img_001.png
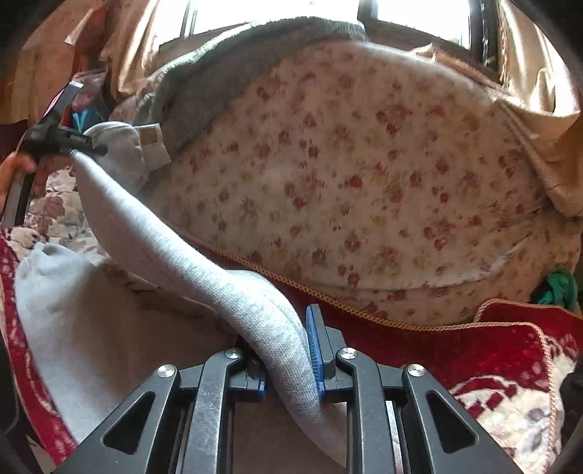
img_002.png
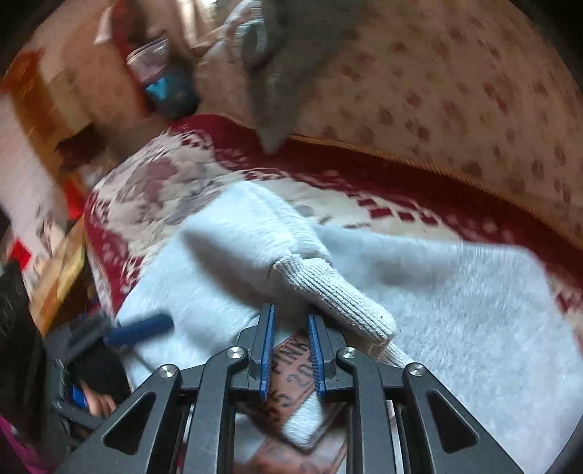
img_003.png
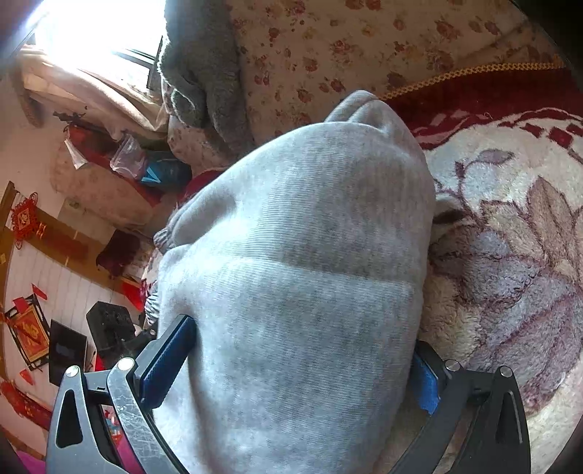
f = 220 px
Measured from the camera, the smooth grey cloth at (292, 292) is 0.077m away.
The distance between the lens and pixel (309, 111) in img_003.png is 0.323m.
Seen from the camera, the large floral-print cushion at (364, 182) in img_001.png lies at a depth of 0.355m.
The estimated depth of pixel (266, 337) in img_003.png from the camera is 0.077m.
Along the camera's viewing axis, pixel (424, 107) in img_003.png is 0.192m out.
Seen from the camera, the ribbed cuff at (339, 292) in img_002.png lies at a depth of 0.107m.
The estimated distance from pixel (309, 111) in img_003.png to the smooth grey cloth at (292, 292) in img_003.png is 0.353m.
